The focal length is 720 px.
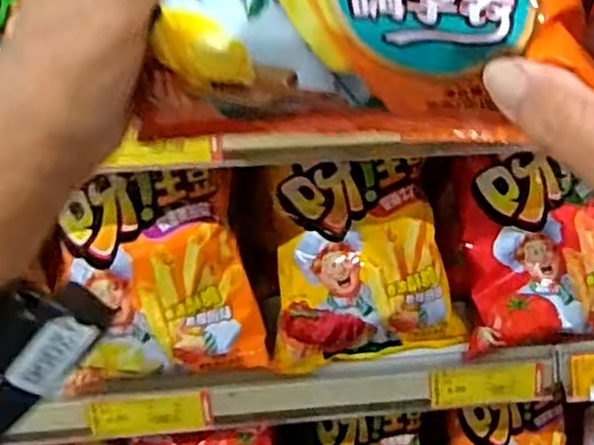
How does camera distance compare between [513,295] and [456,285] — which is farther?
[456,285]

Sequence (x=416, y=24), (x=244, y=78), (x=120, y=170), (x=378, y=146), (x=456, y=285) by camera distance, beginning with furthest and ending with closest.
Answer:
1. (x=456, y=285)
2. (x=120, y=170)
3. (x=378, y=146)
4. (x=244, y=78)
5. (x=416, y=24)

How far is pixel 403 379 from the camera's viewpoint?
62.1 cm

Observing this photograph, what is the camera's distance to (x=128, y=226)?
582 mm

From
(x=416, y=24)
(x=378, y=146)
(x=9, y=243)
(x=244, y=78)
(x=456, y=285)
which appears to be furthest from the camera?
(x=456, y=285)

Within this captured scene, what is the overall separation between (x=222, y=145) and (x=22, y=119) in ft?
0.73

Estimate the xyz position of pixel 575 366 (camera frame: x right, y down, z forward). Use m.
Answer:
(0.238, 0.124, 0.595)

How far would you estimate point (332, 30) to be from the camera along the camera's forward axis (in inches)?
9.71

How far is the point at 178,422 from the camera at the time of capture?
643 mm

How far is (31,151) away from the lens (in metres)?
0.29

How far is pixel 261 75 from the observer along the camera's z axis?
27.6cm

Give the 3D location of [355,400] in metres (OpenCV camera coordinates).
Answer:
(0.052, 0.151, 0.625)

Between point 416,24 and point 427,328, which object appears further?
point 427,328

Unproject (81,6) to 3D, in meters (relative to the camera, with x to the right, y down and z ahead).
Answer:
(-0.076, -0.078, 0.275)

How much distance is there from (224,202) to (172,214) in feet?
0.13

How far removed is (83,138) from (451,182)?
1.253 feet

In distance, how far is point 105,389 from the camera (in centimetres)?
62.2

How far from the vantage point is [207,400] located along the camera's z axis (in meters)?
0.63

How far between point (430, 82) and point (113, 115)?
12.9 centimetres

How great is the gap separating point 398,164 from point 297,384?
0.20 meters

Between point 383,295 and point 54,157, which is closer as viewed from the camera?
point 54,157

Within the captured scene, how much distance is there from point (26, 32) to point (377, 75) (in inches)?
5.08

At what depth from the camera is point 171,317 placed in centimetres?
60.2
